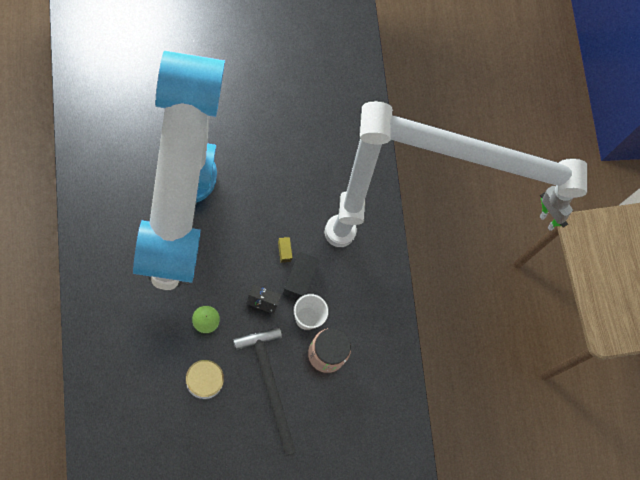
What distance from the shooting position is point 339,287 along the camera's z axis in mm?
2582

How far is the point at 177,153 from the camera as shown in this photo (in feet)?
6.631

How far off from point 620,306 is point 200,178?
1.338 meters

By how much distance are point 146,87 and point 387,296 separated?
2.573 ft

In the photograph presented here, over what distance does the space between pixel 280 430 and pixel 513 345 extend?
1.290 metres

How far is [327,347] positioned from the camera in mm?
2433

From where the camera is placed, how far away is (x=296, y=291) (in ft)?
8.232

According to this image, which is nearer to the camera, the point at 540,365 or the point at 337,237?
the point at 337,237

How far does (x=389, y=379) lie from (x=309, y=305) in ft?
0.838

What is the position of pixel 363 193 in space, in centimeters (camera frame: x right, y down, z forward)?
(9.2, -9.9, 229.1)

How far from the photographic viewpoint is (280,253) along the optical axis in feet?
8.419

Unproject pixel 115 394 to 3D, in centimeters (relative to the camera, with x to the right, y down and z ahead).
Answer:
(-46.2, 34.9, 243.9)

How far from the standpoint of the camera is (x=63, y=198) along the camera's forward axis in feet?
8.380

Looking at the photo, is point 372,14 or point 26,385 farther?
point 26,385

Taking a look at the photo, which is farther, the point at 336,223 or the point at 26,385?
the point at 26,385

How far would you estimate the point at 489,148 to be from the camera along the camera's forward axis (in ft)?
6.740

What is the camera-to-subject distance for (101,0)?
2.716 m
